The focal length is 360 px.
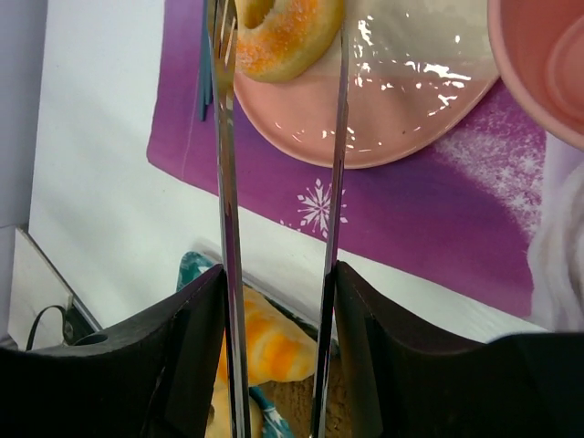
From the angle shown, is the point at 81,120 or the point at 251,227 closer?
the point at 251,227

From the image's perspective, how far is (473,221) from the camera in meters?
0.208

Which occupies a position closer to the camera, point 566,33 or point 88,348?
point 88,348

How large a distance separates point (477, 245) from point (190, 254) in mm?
254

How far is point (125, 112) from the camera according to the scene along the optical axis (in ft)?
1.274

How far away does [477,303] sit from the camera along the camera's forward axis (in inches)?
8.82

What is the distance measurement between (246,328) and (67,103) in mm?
392

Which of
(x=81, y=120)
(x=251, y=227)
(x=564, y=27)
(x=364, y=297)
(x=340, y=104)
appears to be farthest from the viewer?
(x=81, y=120)

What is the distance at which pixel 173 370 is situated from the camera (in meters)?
0.079

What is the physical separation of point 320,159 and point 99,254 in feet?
1.205

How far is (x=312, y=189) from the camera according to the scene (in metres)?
0.267

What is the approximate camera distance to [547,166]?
0.618ft

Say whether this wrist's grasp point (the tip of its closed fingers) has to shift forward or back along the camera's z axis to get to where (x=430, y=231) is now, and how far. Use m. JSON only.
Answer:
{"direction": "forward", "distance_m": 0.071}

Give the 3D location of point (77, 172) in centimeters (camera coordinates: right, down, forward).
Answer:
(-28.5, -6.4, 47.1)

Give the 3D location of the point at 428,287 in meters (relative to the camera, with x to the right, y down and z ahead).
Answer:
(0.090, 0.044, 0.240)

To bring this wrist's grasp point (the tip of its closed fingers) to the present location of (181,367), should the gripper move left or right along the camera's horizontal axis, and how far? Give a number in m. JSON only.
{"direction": "left", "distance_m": 0.021}

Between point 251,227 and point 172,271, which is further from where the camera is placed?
point 172,271

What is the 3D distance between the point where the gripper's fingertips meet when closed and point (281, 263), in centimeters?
15.9

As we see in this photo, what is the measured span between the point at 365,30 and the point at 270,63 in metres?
0.062

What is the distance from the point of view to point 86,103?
42.8 centimetres

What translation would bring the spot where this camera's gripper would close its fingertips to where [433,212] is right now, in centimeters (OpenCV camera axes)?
(9.1, -2.5, 7.0)

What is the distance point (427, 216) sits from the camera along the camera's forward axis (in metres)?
0.221

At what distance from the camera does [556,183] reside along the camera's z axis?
7.34 inches

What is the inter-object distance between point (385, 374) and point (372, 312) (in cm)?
2.7

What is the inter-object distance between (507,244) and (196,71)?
27.3 centimetres

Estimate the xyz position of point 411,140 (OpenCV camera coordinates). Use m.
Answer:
(0.071, -0.049, 0.217)

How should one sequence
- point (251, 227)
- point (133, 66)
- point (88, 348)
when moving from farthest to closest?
point (133, 66)
point (251, 227)
point (88, 348)
